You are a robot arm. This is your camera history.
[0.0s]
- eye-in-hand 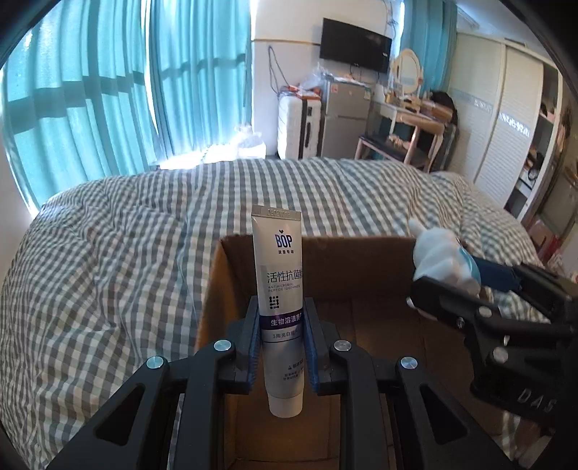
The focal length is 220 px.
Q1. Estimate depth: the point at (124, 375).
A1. About 150 mm.

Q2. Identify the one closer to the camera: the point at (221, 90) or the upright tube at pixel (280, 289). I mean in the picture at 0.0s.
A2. The upright tube at pixel (280, 289).

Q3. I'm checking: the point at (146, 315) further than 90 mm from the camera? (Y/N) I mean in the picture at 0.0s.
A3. Y.

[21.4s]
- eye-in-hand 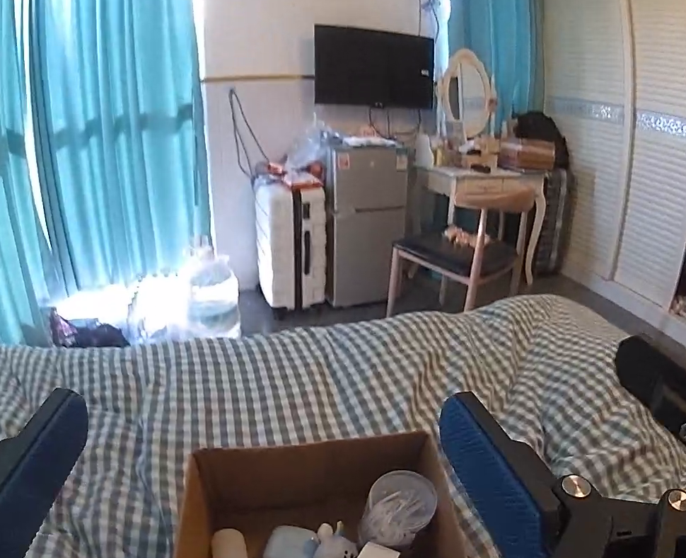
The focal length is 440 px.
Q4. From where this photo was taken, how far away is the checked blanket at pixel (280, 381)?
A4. About 596 mm.

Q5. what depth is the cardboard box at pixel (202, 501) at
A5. About 347 mm.

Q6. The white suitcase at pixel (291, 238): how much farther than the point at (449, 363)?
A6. About 1354 mm.

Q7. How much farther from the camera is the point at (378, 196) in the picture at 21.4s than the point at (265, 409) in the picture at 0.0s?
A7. 1947 mm.

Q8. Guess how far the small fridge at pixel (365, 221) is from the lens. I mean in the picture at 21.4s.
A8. About 2120 mm.

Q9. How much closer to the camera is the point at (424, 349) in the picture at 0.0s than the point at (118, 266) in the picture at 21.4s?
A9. 2025 mm.

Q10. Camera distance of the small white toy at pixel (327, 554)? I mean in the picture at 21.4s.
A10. About 328 mm.

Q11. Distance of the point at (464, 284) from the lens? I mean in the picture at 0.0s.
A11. About 87 mm.

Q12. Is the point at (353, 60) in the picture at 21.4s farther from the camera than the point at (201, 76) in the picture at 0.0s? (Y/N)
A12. Y.

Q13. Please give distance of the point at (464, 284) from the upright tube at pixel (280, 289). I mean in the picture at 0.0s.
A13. About 98 mm.

